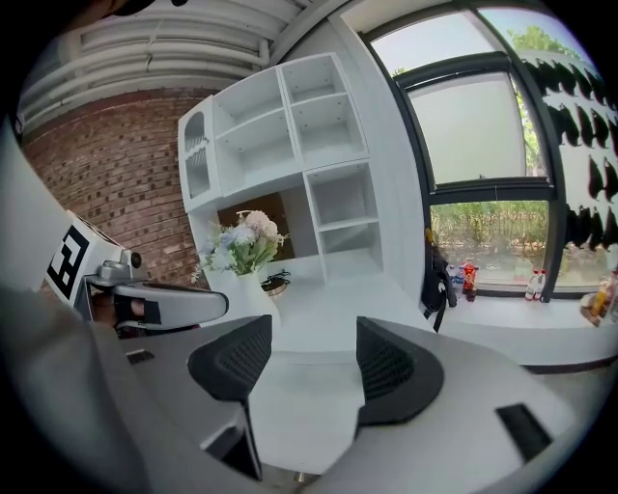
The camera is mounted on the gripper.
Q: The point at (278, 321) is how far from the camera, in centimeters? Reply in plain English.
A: Close to 40.9 cm.
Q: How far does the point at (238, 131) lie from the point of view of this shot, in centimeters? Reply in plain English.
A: Around 58.5 cm.
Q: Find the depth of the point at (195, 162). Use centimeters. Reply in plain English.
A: It's roughly 63.2 cm from the lens.
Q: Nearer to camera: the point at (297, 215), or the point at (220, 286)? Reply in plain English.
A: The point at (220, 286), it seems.
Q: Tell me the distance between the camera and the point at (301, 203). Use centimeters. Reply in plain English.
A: Somewhere near 136.9 cm.
